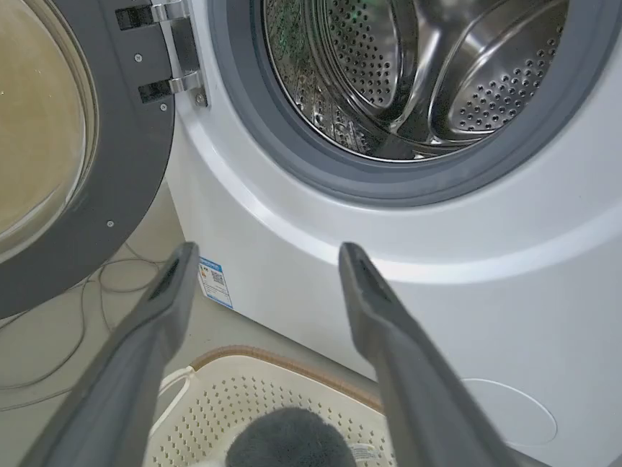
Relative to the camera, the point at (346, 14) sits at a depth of 65.8 centimeters.
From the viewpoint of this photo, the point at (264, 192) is 45.6 centimeters away.
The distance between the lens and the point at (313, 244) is 44.9 centimeters.
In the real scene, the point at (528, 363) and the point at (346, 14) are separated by 61.9 centimeters, point to point.
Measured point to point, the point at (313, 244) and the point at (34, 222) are 31.9 centimeters apart.
